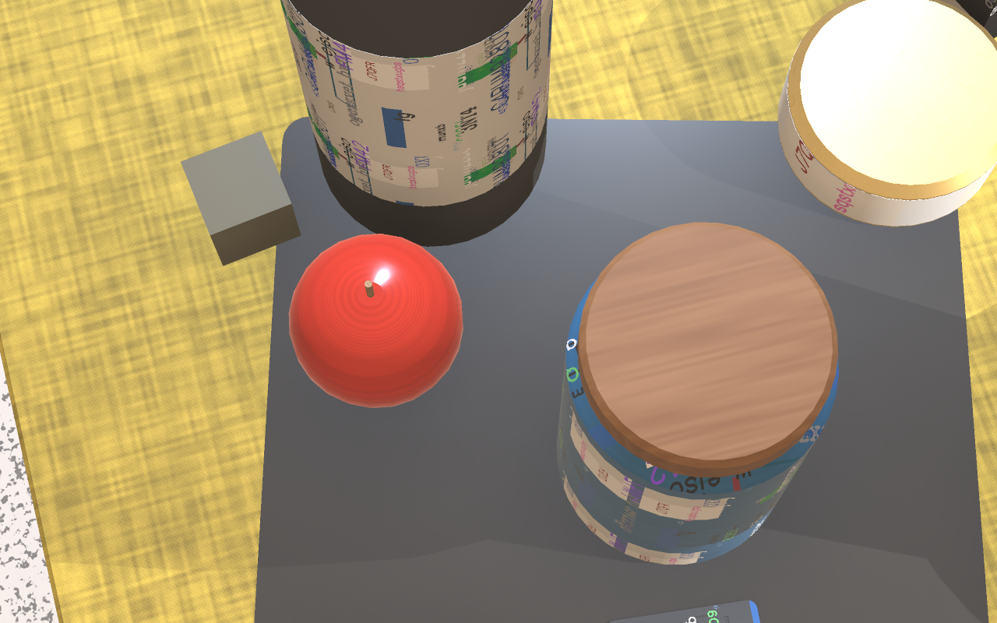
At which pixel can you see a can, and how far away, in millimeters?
[892, 110], 658 millimeters

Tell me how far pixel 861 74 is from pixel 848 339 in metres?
0.10

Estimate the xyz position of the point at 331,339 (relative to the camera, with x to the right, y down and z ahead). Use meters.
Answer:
(-0.057, 0.009, 0.613)

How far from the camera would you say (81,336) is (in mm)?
668

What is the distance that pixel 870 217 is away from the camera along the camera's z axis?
0.67m

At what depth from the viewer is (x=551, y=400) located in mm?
659

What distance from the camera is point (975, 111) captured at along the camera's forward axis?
2.157 ft

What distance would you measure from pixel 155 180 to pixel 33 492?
0.13m

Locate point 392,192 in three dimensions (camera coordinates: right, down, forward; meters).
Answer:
(-0.038, -0.042, 0.633)

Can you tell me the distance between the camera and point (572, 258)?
0.68m

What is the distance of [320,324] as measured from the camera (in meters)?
0.61

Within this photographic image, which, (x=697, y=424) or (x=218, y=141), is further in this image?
(x=218, y=141)

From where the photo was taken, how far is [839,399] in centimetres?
65.8

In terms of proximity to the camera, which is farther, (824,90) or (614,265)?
(824,90)

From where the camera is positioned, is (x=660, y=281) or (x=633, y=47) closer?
(x=660, y=281)

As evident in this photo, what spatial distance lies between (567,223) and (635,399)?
17.3 cm

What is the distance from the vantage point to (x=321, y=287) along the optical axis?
618 millimetres

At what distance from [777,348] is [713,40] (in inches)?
8.57
